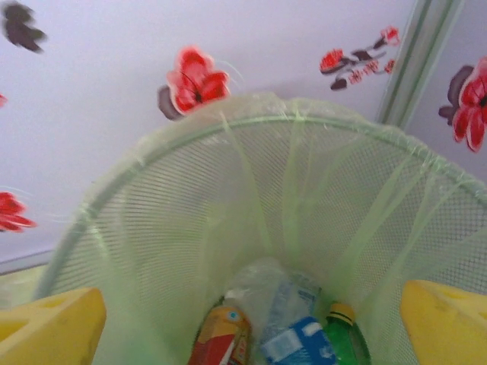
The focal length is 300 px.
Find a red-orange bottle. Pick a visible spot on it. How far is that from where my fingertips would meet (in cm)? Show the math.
Where the fingertips would meet: pixel (251, 298), depth ≈ 9.3 cm
Red-orange bottle: pixel (221, 338), depth ≈ 32.7 cm
Ahead = object depth − fingertip depth = 32.7 − 9.3 = 23.4 cm
Right of the fingertips ≈ -2.9 cm
Down from the fingertips ≈ 13.7 cm
Straight-line distance = √(ahead² + right² + down²) = √(23.4² + (-2.9)² + 13.7²) = 27.3 cm
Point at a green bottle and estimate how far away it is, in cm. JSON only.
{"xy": [346, 342], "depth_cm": 34.6}
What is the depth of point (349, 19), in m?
0.334
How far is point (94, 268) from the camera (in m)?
0.179
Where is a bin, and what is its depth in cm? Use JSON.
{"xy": [267, 129], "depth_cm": 22.9}
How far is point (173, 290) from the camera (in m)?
0.287
